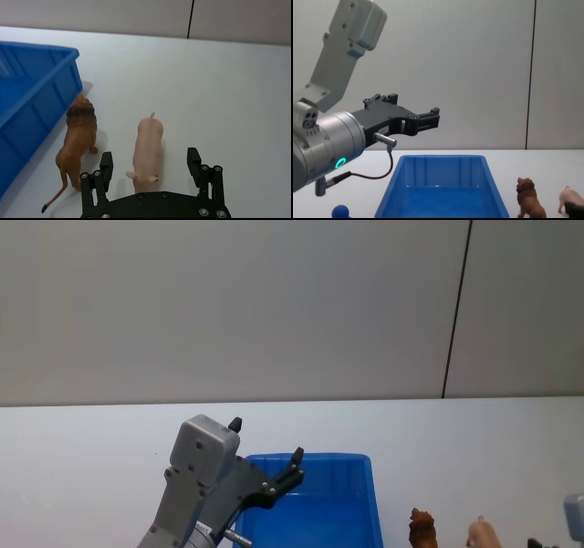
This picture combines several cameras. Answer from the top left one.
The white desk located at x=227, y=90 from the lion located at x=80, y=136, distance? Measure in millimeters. 258 millimeters
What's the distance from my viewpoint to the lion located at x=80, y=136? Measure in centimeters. 19.1 centimeters
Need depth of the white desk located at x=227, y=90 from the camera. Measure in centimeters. 31.7 centimeters
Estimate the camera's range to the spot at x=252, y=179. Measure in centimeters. 20.5 centimeters
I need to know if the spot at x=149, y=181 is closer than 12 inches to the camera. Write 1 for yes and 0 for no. 1
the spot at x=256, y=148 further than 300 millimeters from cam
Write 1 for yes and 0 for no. 0
